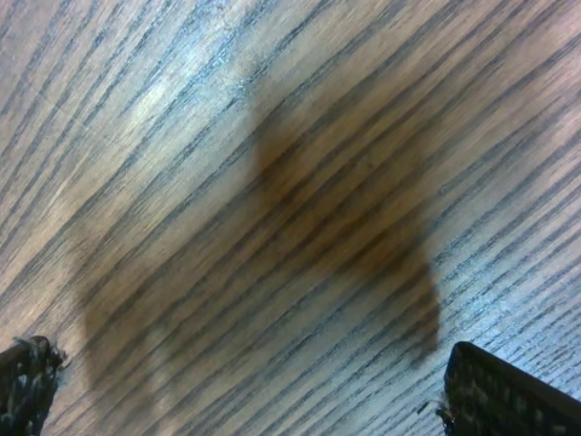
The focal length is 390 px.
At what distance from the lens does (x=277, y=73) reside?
89mm

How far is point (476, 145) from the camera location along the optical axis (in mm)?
92

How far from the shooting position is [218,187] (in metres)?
0.096

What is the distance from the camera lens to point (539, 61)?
0.087 meters

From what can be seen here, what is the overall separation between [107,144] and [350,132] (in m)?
0.059

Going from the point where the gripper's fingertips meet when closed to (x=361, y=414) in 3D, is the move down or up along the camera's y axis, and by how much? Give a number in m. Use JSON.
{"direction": "down", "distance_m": 0.022}

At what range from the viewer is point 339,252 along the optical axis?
0.100 metres

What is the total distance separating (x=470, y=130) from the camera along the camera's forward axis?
0.300ft

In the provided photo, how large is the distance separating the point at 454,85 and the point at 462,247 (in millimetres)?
38

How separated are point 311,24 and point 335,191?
0.124 feet

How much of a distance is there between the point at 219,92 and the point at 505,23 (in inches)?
2.47

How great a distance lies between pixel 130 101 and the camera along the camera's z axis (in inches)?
3.59

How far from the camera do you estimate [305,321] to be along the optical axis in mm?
106

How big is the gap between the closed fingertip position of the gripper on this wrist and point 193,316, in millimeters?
23

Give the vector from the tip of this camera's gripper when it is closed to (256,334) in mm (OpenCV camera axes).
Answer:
(-1, -2, 13)

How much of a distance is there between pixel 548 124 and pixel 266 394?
0.098 meters

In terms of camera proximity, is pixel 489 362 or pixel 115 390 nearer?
pixel 489 362

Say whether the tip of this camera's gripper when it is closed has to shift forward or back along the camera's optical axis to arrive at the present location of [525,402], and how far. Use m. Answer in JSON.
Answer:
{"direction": "back", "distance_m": 0.022}

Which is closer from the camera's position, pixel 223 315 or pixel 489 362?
pixel 489 362

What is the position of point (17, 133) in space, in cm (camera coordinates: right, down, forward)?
(-6.9, -2.1, 9.4)

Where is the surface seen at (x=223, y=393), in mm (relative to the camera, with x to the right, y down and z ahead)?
(-20, 51, 113)

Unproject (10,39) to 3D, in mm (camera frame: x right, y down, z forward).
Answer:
(-67, -43, 88)

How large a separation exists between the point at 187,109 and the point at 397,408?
0.098 m

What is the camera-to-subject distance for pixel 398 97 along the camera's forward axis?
90 mm
